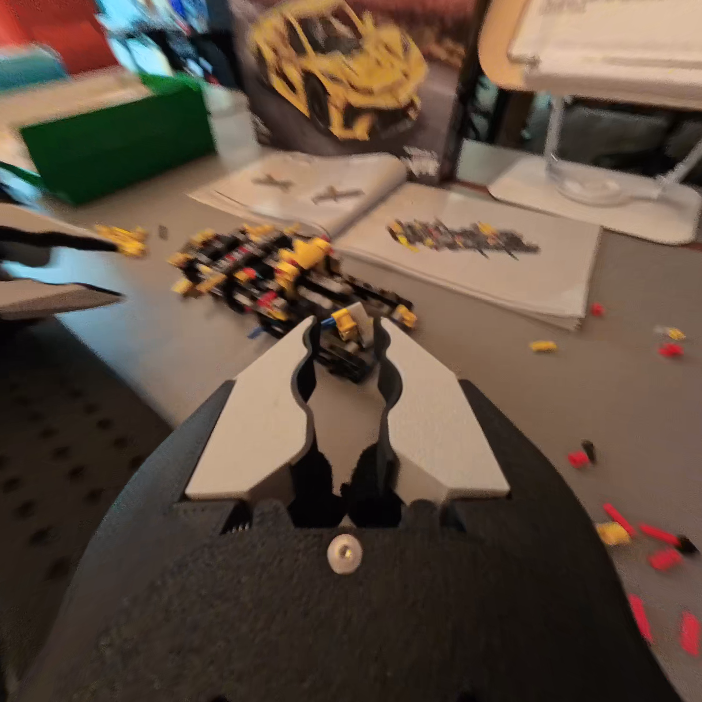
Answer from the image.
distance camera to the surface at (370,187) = 15.1 inches.
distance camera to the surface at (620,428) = 7.8 inches.
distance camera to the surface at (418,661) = 1.5 inches.
